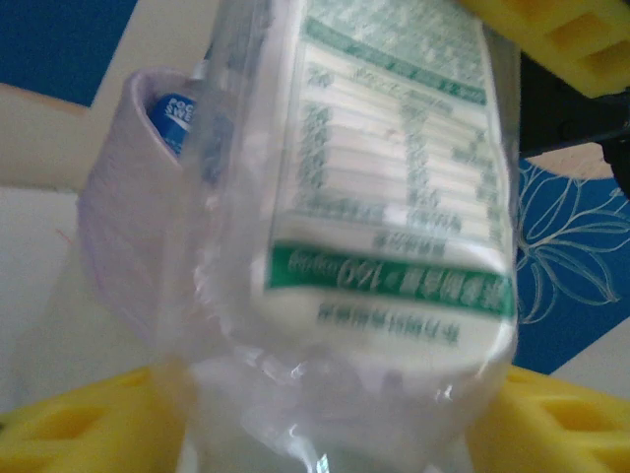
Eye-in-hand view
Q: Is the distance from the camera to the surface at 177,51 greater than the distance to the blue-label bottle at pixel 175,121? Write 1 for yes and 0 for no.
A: 1
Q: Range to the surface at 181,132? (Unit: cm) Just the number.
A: 28.1
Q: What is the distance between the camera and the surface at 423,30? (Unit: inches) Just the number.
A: 3.0
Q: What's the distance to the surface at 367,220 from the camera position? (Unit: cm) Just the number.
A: 6.2
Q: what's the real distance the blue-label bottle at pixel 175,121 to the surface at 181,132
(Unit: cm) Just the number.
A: 0.9
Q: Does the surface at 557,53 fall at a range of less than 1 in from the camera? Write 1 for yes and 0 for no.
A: 0
